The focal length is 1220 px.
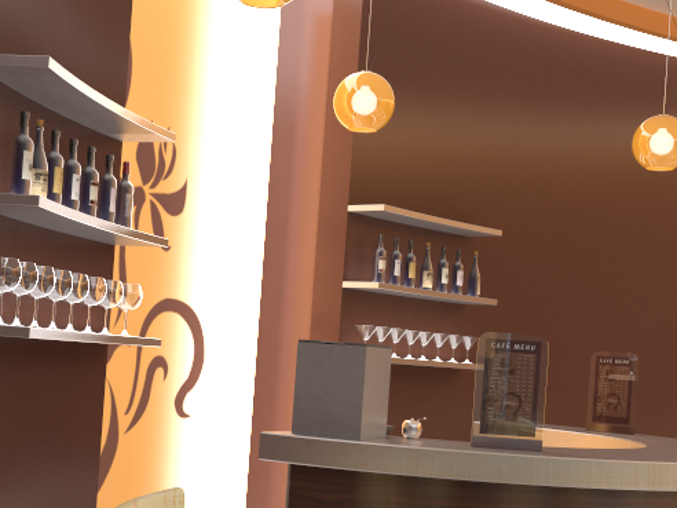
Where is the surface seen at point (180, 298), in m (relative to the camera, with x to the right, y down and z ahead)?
(-0.91, 0.25, 7.00)

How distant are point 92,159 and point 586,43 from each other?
518 centimetres

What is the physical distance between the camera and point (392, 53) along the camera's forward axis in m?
7.55

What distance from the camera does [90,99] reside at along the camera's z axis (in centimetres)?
437

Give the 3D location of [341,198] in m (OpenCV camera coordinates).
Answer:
(0.02, -0.32, 7.22)

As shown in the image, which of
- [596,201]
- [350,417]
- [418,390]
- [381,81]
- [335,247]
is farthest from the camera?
[596,201]

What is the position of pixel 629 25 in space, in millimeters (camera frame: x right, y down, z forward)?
(2025, -1587, 8893)

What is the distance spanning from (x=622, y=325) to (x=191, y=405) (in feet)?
11.7

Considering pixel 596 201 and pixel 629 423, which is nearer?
pixel 629 423

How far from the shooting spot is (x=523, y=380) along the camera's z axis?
442 centimetres

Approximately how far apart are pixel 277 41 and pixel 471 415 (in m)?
2.75

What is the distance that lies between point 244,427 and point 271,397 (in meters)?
0.55

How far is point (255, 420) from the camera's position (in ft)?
26.9

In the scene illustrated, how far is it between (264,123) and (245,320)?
125cm

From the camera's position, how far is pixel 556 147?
345 inches

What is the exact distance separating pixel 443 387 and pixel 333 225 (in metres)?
1.45

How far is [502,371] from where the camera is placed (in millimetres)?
4414

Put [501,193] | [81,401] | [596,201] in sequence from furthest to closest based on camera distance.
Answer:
[596,201], [501,193], [81,401]

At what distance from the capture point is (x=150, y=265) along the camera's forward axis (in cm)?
674

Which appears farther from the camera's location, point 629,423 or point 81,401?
point 629,423

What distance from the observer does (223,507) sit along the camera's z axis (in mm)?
7445

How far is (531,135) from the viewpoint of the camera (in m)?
8.60

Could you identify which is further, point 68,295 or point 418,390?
point 418,390
